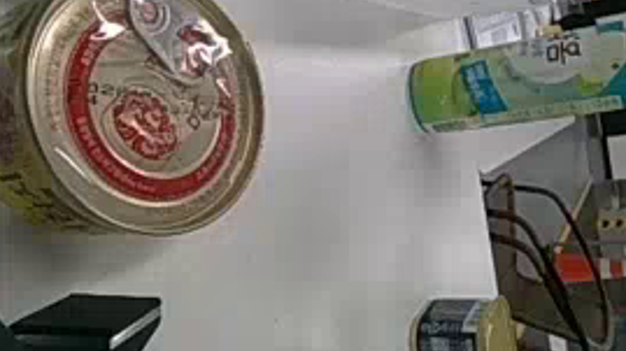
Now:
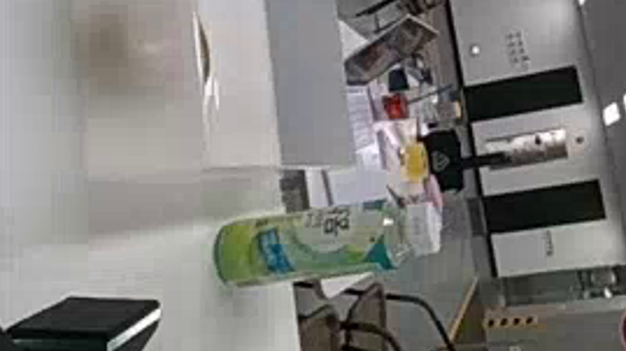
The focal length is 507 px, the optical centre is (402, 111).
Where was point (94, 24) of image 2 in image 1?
out of view
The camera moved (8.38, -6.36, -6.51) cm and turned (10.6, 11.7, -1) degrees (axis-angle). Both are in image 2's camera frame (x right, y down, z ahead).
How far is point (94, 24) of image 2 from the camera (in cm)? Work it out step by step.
Match in image 1: out of view, so can't triangulate
Depth ≈ 30.0 cm
